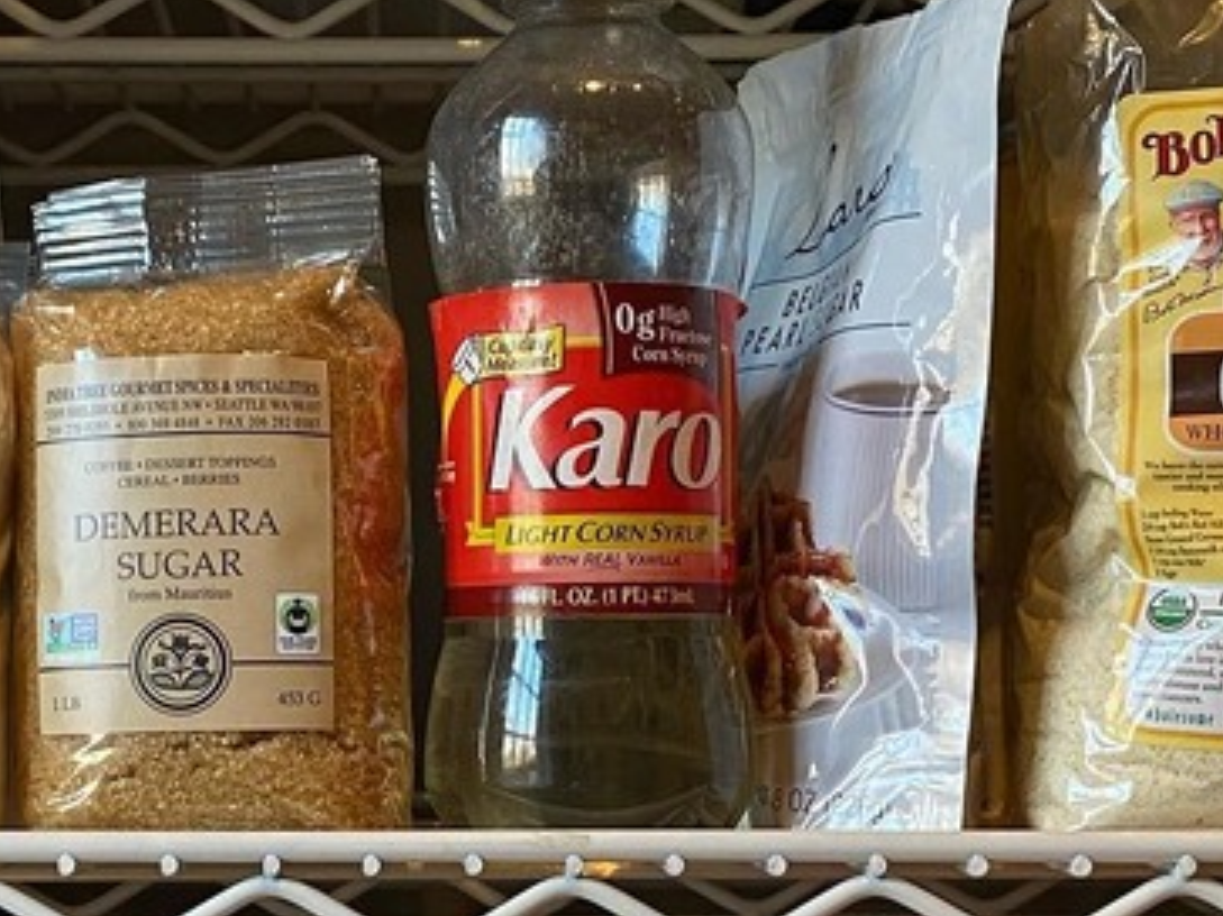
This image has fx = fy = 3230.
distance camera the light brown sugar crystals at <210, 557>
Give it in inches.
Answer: 27.1 inches
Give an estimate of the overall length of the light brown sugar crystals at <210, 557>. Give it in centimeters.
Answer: 11.9 centimeters
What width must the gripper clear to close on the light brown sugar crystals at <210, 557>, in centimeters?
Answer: 8.2 centimeters
